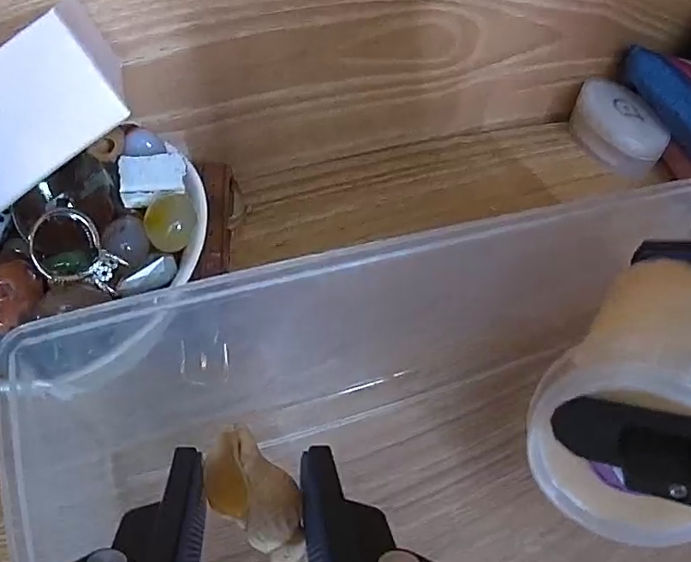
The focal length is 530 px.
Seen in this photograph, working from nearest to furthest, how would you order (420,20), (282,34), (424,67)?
1. (282,34)
2. (420,20)
3. (424,67)

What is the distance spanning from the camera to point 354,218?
0.238 m

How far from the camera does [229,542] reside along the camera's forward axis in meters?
0.147

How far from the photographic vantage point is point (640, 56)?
0.915 ft

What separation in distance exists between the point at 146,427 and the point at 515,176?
22.2 cm

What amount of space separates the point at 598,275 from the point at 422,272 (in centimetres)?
9.3

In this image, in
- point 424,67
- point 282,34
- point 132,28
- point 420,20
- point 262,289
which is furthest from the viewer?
point 424,67

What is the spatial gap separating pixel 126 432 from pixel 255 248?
95 mm

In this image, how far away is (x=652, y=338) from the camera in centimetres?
11.4

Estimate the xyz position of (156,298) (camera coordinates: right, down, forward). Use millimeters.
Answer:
(-42, 4, 112)

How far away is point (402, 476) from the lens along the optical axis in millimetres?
168

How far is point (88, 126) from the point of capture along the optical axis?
0.110 m

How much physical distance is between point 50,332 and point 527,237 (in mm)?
125

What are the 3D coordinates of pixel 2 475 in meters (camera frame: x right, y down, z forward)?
(-0.066, 0.038, 0.082)

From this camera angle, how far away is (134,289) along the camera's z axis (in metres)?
0.135

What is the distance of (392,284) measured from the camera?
0.135 metres

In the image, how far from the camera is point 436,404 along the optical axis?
18.5cm

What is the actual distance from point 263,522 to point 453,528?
8.1cm

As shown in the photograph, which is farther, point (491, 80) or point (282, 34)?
point (491, 80)

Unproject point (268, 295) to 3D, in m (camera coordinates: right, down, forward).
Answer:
(-0.018, 0.003, 0.121)

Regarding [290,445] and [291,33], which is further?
[291,33]

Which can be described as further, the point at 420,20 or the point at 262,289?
the point at 420,20

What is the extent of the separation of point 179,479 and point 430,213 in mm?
181
